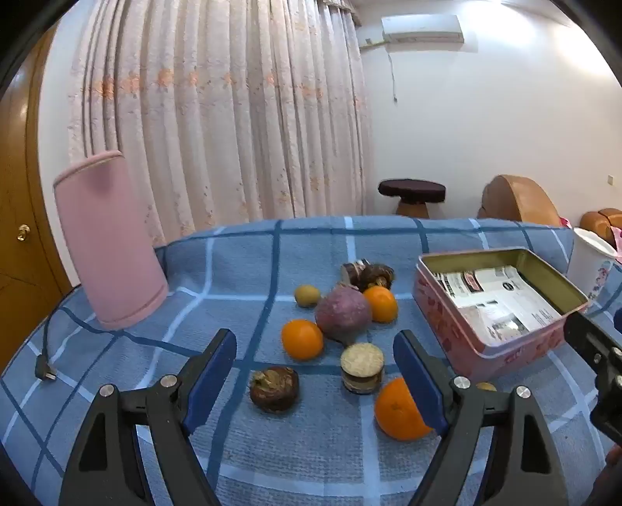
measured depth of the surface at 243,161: 113cm.
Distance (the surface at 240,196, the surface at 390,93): 197cm.
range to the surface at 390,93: 188cm.
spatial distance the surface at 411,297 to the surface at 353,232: 12cm.
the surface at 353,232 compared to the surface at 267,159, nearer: The surface at 353,232.
